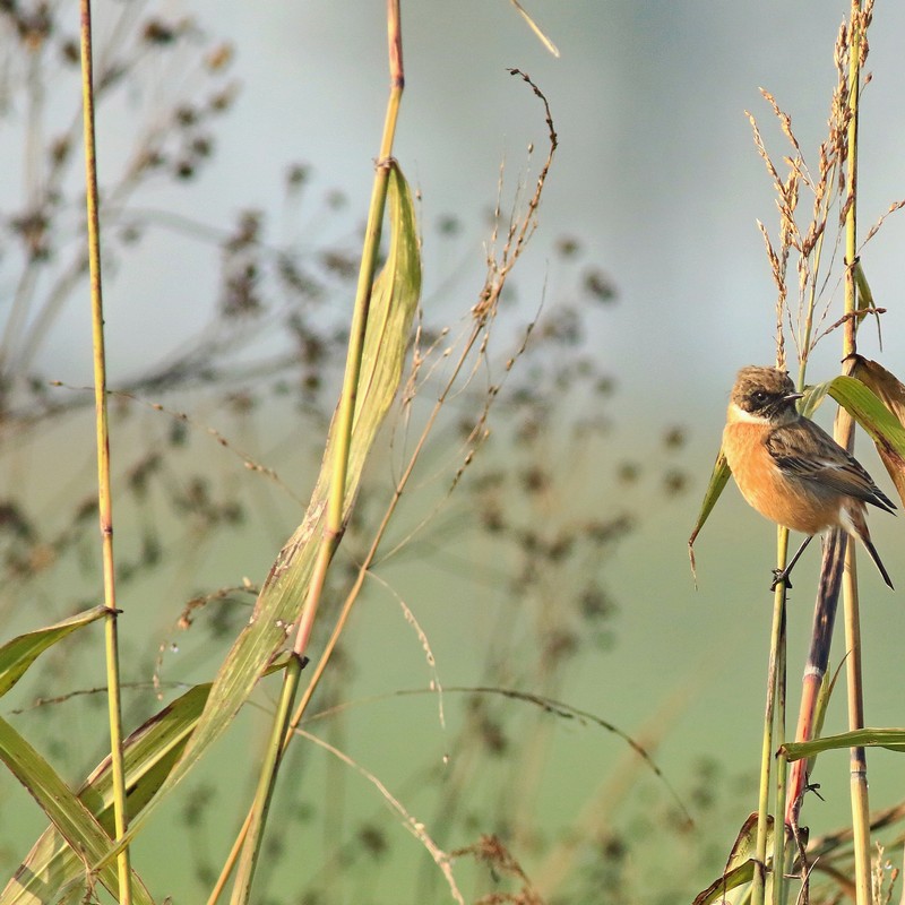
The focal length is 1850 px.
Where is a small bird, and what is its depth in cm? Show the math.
Location: (794, 464)
Endpoints: (734, 386), (889, 586)
Span in the image = √((889 - 734)² + (586 - 386)²) = 253 px
Actual span ≈ 12.8 cm
Distance = focal length × actual span / span in the image = 1850 × 12.8 / 253 = 93.6 cm
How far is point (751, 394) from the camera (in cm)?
98.4
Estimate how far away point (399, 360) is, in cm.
67.8
